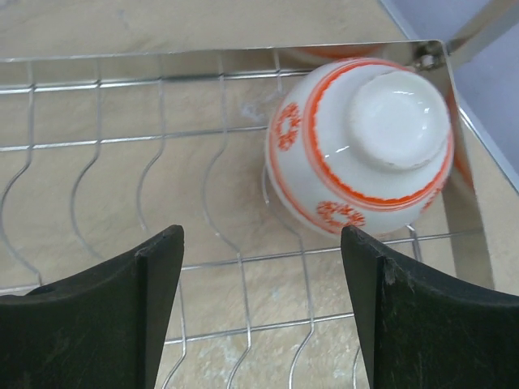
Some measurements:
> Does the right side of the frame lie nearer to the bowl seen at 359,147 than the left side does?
yes
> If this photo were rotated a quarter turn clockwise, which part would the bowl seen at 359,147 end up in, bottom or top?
bottom
